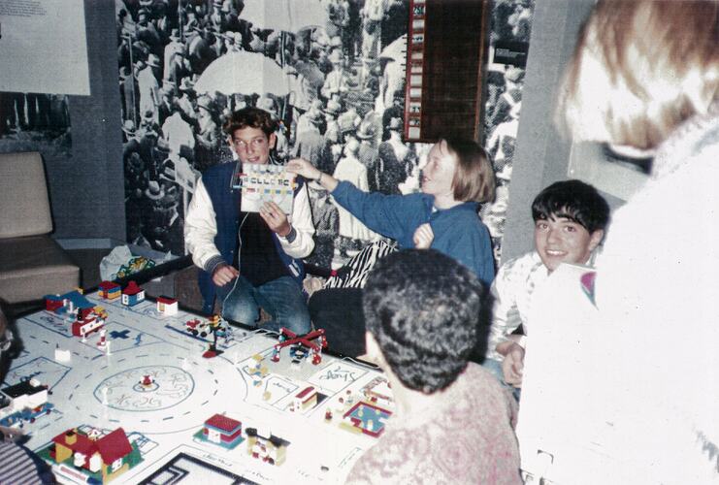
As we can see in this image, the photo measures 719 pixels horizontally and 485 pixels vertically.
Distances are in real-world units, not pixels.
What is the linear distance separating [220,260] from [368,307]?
183cm

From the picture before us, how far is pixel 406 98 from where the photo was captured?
10.6 feet

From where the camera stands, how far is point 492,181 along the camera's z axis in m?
2.41

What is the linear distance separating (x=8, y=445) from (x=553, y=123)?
100 inches

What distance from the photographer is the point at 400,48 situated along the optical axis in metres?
3.20

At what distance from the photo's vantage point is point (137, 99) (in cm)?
427

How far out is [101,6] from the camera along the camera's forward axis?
167 inches

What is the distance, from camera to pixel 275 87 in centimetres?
362

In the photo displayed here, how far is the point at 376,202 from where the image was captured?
2736 mm

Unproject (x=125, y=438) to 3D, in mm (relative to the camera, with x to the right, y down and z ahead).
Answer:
(-600, 504, 1393)

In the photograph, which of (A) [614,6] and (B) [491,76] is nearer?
(A) [614,6]

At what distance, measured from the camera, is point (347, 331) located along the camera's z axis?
2.77 metres

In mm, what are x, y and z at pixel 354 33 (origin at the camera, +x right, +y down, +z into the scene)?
(-29, -1271, 3301)

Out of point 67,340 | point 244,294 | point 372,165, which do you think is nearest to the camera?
point 67,340

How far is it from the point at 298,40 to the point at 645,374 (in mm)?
3066

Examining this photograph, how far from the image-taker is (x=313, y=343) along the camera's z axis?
192 cm

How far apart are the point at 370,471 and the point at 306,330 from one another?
188 cm

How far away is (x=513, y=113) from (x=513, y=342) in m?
1.38

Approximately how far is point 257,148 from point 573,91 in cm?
156

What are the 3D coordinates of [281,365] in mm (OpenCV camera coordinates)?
(-268, 423, 1872)

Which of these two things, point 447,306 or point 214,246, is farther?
point 214,246

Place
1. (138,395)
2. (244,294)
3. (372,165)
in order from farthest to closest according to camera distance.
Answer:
(372,165) → (244,294) → (138,395)

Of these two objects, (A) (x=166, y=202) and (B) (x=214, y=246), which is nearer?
(B) (x=214, y=246)
